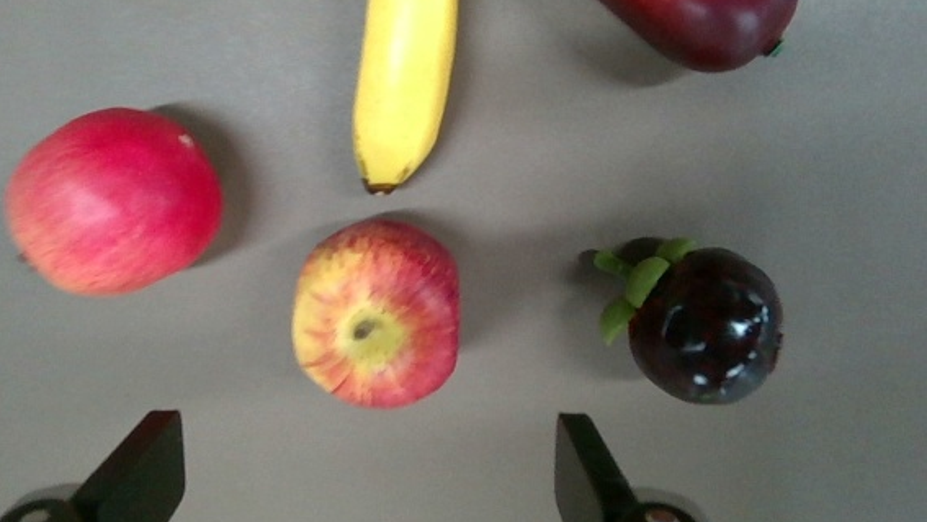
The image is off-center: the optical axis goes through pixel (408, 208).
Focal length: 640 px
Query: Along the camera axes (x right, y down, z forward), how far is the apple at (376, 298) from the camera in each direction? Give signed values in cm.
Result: -1.2, 3.4, 23.7
